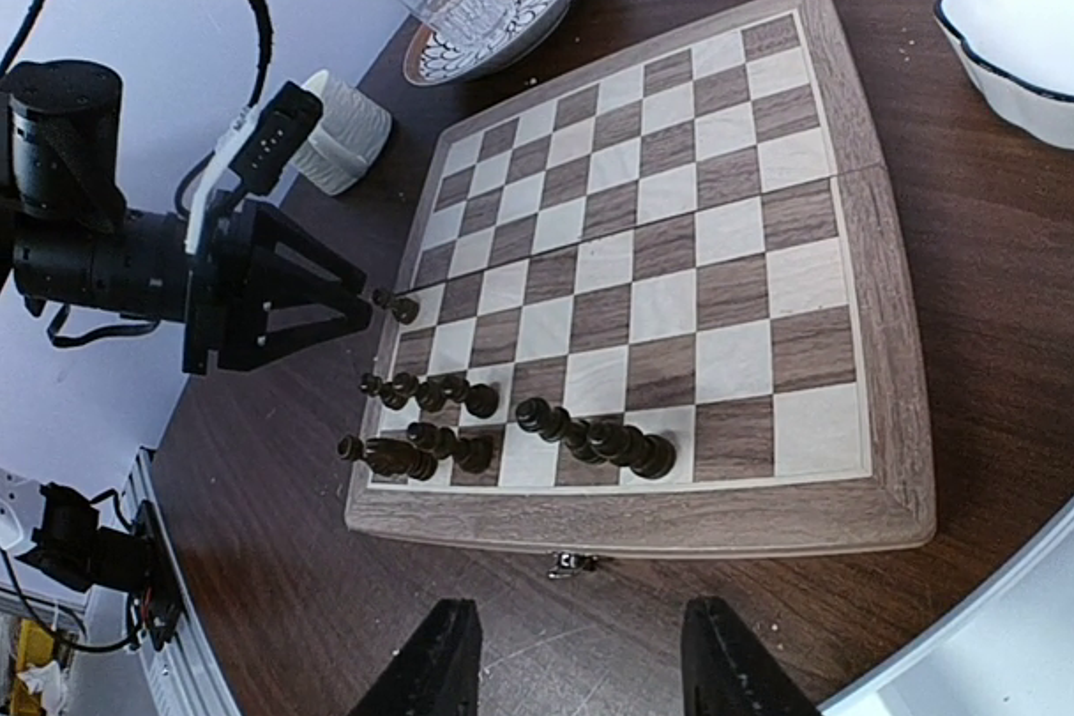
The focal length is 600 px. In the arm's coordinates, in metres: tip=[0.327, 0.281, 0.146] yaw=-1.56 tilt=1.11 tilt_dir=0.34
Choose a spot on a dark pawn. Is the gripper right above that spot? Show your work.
Dark pawn: at (622, 444)
Spot straight below the gripper: (787, 633)
Gap right in the picture ≈ -0.033 m
Gap up in the picture ≈ 0.067 m
Picture right, in the arm's axes = (cos(yaw), sin(yaw)) = (cos(-1.56), sin(-1.56)) = (0.011, -1.000)
Picture up, in the arm's axes = (-sin(yaw), cos(yaw)) = (1.000, 0.011)
Move = gap right × picture right + gap up × picture up = -0.033 × (0.011, -1.000) + 0.067 × (1.000, 0.011) = (0.067, 0.034) m
Goal = tip + move = (0.327, 0.281) + (0.067, 0.034) = (0.394, 0.315) m
Distance to move = √(0.067² + 0.034²) = 0.075 m
Lined up (within 0.02 m)? 0.075 ≥ 0.02, so no
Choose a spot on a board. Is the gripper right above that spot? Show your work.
Board: at (658, 246)
Spot straight below the gripper: (787, 633)
Gap right in the picture ≈ -0.021 m
Gap up in the picture ≈ 0.163 m
Picture right, in the arm's axes = (cos(yaw), sin(yaw)) = (cos(-1.56), sin(-1.56)) = (0.011, -1.000)
Picture up, in the arm's axes = (-sin(yaw), cos(yaw)) = (1.000, 0.011)
Move = gap right × picture right + gap up × picture up = -0.021 × (0.011, -1.000) + 0.163 × (1.000, 0.011) = (0.163, 0.023) m
Goal = tip + move = (0.327, 0.281) + (0.163, 0.023) = (0.490, 0.304) m
Distance to move = √(0.163² + 0.023²) = 0.165 m
Lined up (within 0.02 m)? 0.165 ≥ 0.02, so no
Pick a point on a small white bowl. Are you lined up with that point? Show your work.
Small white bowl: at (1030, 7)
Spot straight below the gripper: (787, 633)
Gap right in the picture ≈ 0.200 m
Gap up in the picture ≈ 0.233 m
Picture right, in the arm's axes = (cos(yaw), sin(yaw)) = (cos(-1.56), sin(-1.56)) = (0.011, -1.000)
Picture up, in the arm's axes = (-sin(yaw), cos(yaw)) = (1.000, 0.011)
Move = gap right × picture right + gap up × picture up = 0.200 × (0.011, -1.000) + 0.233 × (1.000, 0.011) = (0.235, -0.197) m
Goal = tip + move = (0.327, 0.281) + (0.235, -0.197) = (0.562, 0.084) m
Distance to move = √(0.235² + (-0.197)²) = 0.307 m
Lined up (within 0.02 m)? 0.307 ≥ 0.02, so no
